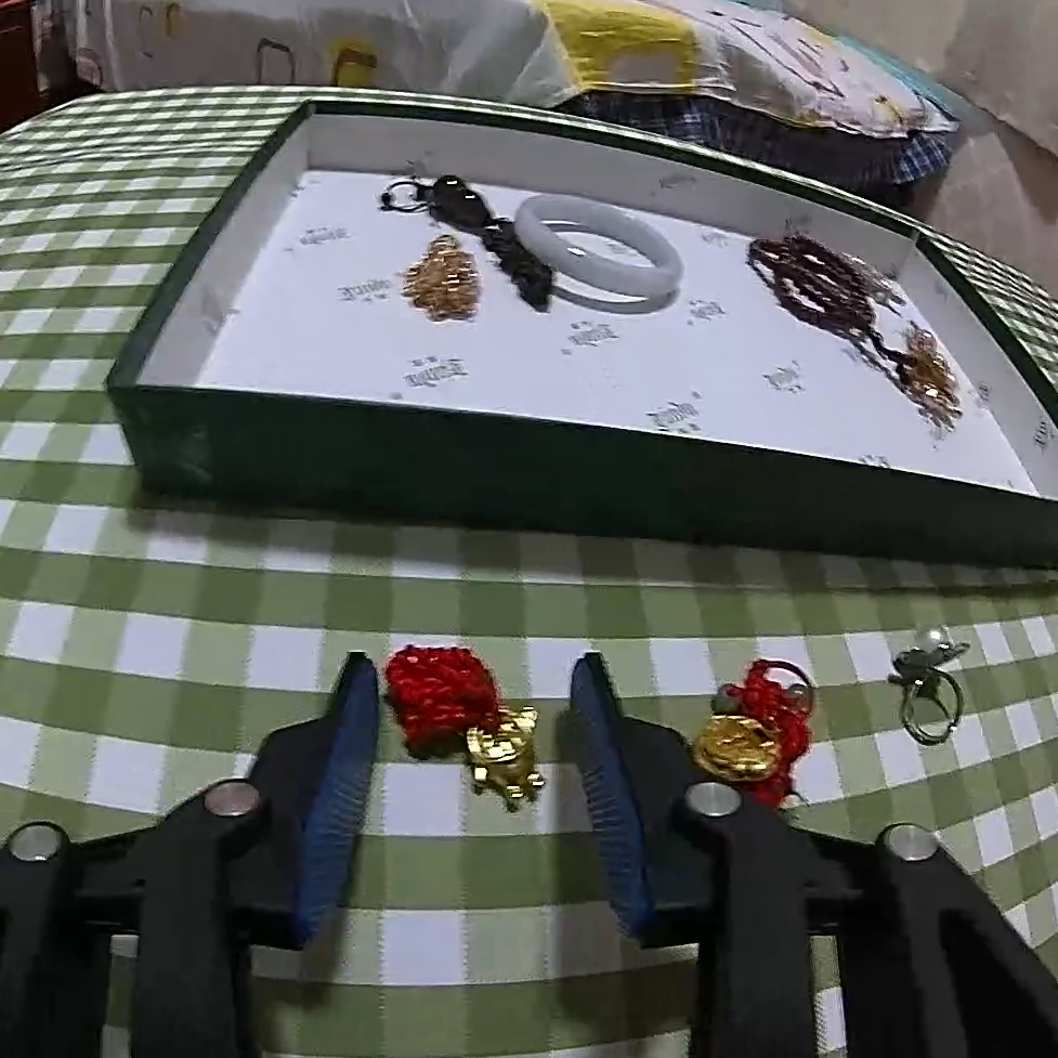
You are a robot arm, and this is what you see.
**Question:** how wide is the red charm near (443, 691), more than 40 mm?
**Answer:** No.

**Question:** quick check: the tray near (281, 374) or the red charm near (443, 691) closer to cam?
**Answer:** Going with the red charm.

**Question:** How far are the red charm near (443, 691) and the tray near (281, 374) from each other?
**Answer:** About 10.8 cm.

